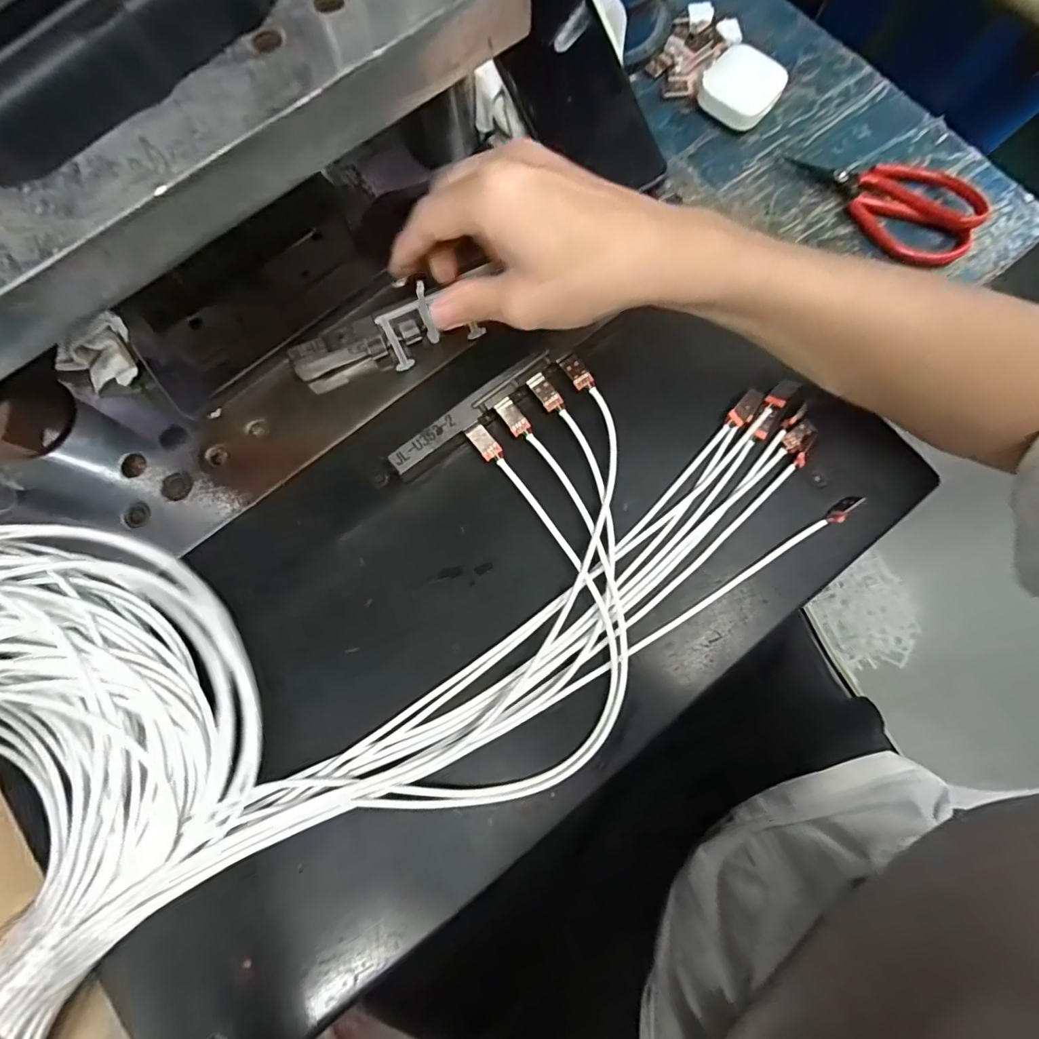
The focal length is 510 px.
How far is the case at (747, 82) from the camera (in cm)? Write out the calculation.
Edges: (761, 51), (716, 120)
Physical size ~ 5.8 cm
Size in the image = sqrt((761 - 716)**2 + (120 - 51)**2) = 82 px
Depth = focal length * physical size / size in the image = 510 * 5.8 / 82 = 36.1 cm
